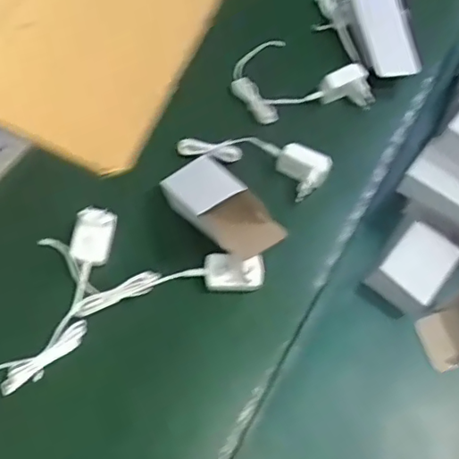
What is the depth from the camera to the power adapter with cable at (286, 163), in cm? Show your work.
Opposite edges: (184, 138), (315, 190)
True size across the view ≈ 17.8 cm
Apparent size = √((315 − 184)² + (190 − 138)²) = 141 px
Focal length ≈ 560 px
Distance from the camera = focal length × true size / apparent size = 560 × 17.8 / 141 = 70.7 cm
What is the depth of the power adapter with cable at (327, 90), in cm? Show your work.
Opposite edges: (231, 91), (364, 68)
True size across the view ≈ 19.1 cm
Apparent size = √((364 − 231)² + (91 − 68)²) = 135 px
Distance from the camera = focal length × true size / apparent size = 560 × 19.1 / 135 = 79.2 cm
